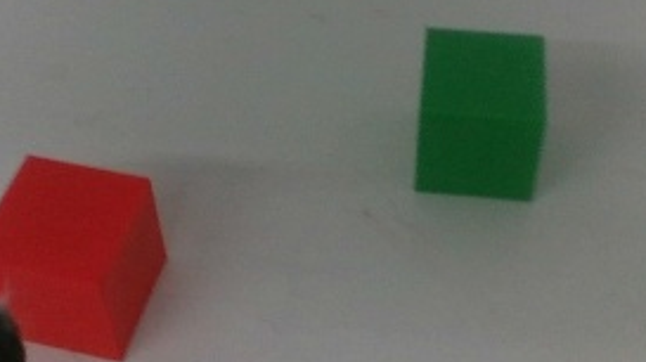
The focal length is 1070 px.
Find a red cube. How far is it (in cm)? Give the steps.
Position in the image: (67, 256)
Opposite edges: (32, 339), (103, 171)
Size in the image = sqrt((103 - 32)^2 + (339 - 171)^2) = 182 px
True size ≈ 7.0 cm
Distance from the camera = focal length * true size / size in the image = 1070 * 7.0 / 182 = 41.2 cm
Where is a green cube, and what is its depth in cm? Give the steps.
Position in the image: (481, 124)
Opposite edges: (476, 194), (489, 33)
Size in the image = sqrt((489 - 476)^2 + (194 - 33)^2) = 162 px
True size ≈ 6.8 cm
Distance from the camera = focal length * true size / size in the image = 1070 * 6.8 / 162 = 44.9 cm
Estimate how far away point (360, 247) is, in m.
0.447
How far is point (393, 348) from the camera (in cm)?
41.2
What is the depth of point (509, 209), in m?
0.457
